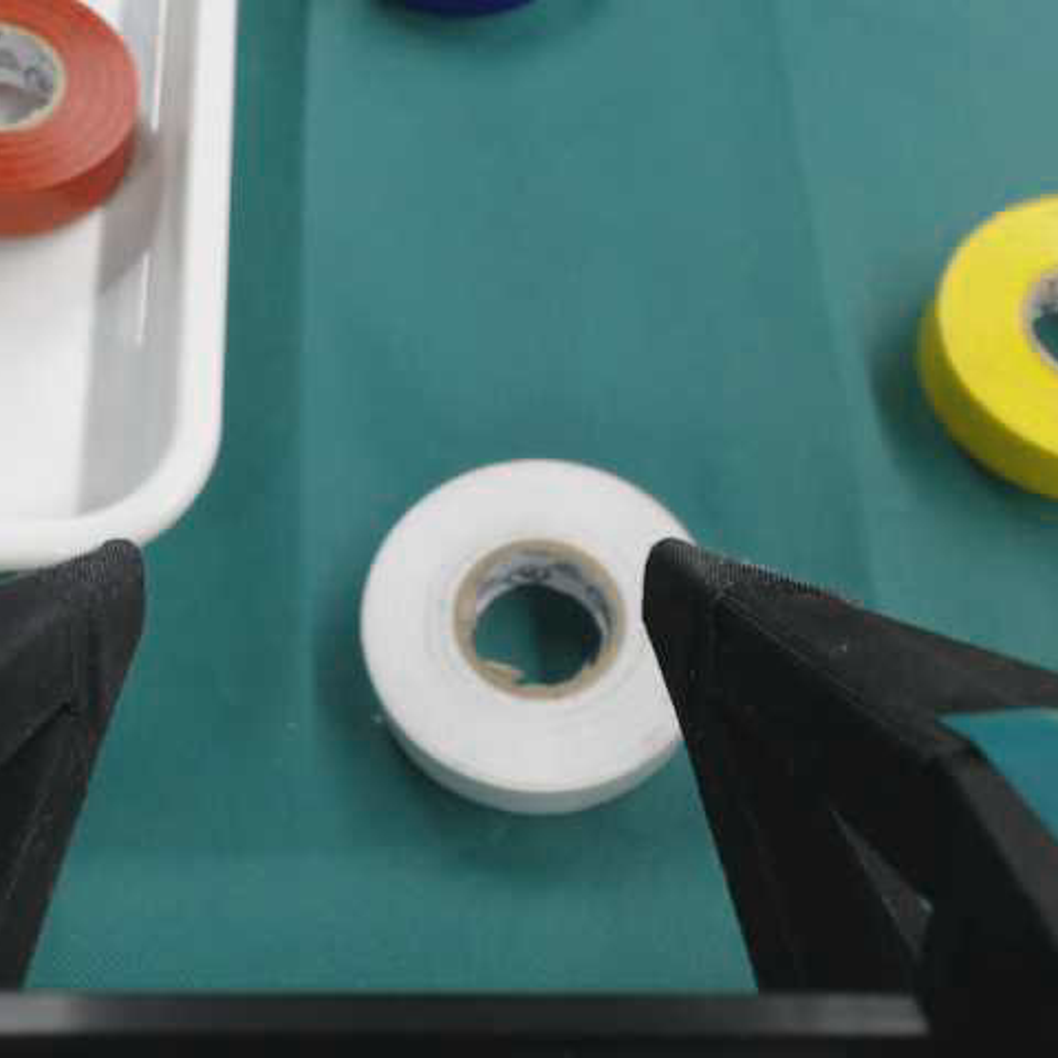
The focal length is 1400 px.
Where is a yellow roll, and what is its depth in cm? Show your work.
Position in the image: (999, 391)
Edges: (997, 214), (997, 472)
Span in the image = 472 − 214 = 258 px
True span ≈ 6.3 cm
Distance from the camera = focal length × true span ÷ span in the image = 1400 × 6.3 ÷ 258 = 34.2 cm
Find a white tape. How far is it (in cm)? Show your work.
Position in the image: (563, 527)
Edges: (514, 809), (529, 461)
Span in the image = √((529 − 514)² + (809 − 461)²) = 348 px
True span ≈ 7.7 cm
Distance from the camera = focal length × true span ÷ span in the image = 1400 × 7.7 ÷ 348 = 31.0 cm
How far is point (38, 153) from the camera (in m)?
0.35
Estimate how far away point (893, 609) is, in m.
0.31
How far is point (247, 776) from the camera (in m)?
0.31
